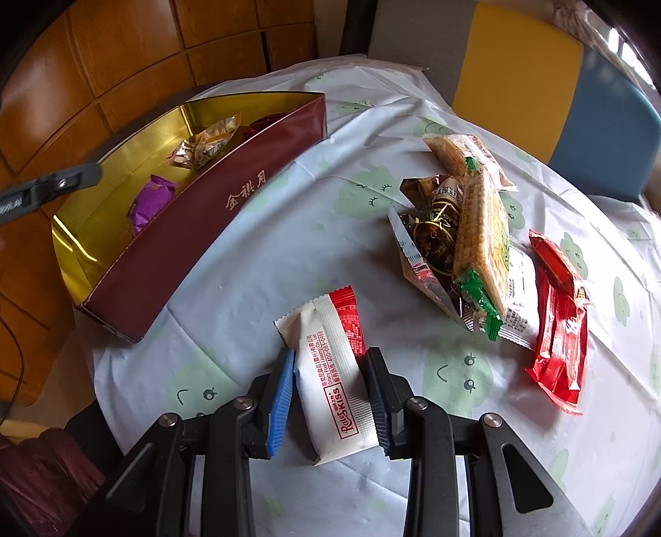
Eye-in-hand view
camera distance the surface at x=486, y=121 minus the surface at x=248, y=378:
0.45 meters
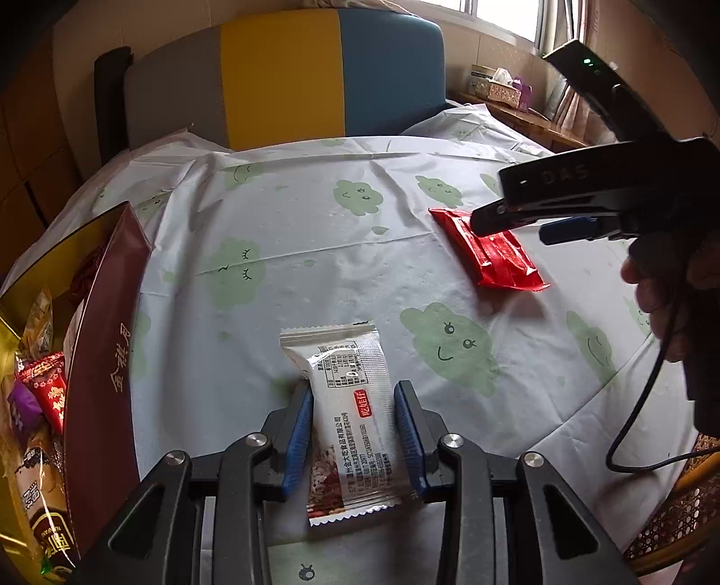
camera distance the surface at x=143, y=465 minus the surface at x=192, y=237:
-0.11 meters
